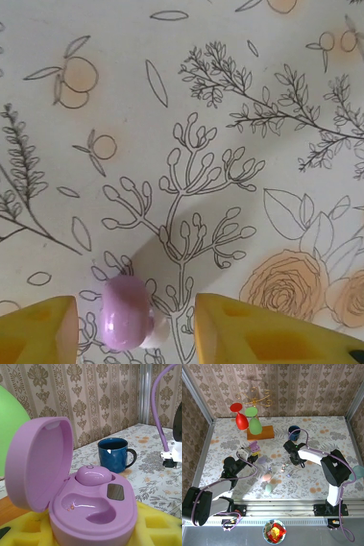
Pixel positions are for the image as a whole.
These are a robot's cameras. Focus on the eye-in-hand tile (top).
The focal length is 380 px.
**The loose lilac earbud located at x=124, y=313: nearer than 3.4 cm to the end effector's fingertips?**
Yes

